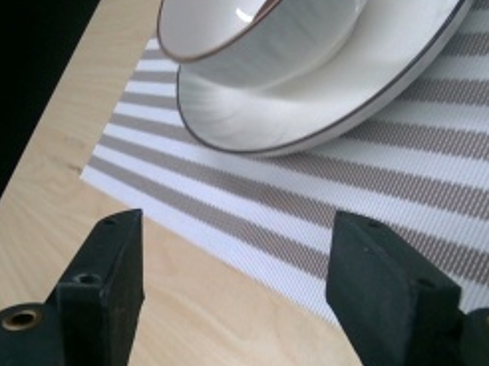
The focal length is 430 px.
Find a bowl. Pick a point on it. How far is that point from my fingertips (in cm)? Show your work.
Where the fingertips would meet: pixel (228, 235), depth: about 11.2 cm
Bowl: pixel (255, 26), depth: about 17.3 cm
Ahead = object depth - fingertip depth = 17.3 - 11.2 = 6.1 cm
Right of the fingertips: about 1.6 cm
Down from the fingertips: about -8.0 cm
Total distance = sqrt(ahead^2 + right^2 + down^2) = sqrt(6.1^2 + 1.6^2 + (-8.0)^2) = 10.2 cm
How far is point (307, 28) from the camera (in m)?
0.179
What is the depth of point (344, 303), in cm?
9.8
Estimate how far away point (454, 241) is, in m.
0.162
